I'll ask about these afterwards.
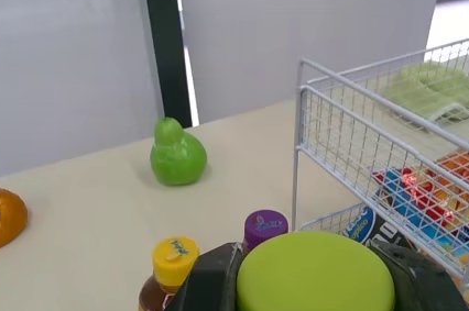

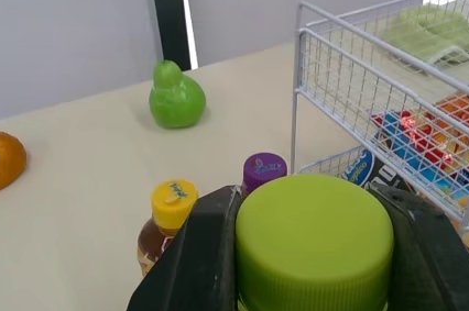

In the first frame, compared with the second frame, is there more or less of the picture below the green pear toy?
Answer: less
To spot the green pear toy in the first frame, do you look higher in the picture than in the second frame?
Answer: no
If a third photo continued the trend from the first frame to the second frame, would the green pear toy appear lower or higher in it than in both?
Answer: higher
